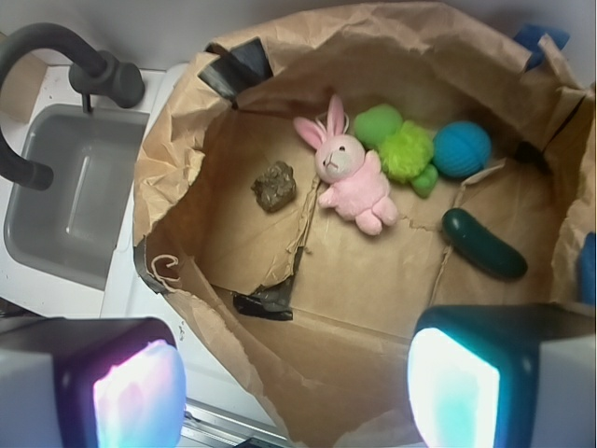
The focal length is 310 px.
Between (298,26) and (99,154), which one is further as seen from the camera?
(99,154)

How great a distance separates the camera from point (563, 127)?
0.151 metres

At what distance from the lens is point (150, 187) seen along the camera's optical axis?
15.8 centimetres

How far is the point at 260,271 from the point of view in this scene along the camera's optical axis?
250 mm

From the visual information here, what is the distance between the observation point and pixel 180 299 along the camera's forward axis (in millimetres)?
134

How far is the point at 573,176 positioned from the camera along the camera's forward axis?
0.524 feet

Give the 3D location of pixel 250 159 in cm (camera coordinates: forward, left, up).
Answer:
(26.6, 2.9, 6.0)

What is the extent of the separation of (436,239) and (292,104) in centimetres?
16.1

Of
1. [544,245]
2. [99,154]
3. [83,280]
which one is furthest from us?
[99,154]

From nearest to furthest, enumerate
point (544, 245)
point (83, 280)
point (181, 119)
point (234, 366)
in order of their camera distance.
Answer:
point (234, 366), point (181, 119), point (544, 245), point (83, 280)

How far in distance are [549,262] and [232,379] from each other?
25.6 cm

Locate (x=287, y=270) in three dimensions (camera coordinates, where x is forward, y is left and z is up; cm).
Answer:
(22.5, -0.3, -3.0)

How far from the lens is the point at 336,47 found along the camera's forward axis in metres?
0.174

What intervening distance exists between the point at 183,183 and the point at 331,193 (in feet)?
0.351

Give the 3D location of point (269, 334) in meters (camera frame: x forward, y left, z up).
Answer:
(0.232, 0.011, -0.080)

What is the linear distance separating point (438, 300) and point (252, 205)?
0.535 feet

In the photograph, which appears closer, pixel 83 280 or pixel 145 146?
pixel 145 146

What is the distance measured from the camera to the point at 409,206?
238 mm

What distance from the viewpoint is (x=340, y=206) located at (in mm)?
223

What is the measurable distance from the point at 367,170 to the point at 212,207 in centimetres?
13.3

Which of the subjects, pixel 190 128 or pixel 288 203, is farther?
pixel 288 203

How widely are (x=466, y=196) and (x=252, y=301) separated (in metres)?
0.183

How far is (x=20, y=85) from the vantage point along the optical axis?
34.7cm
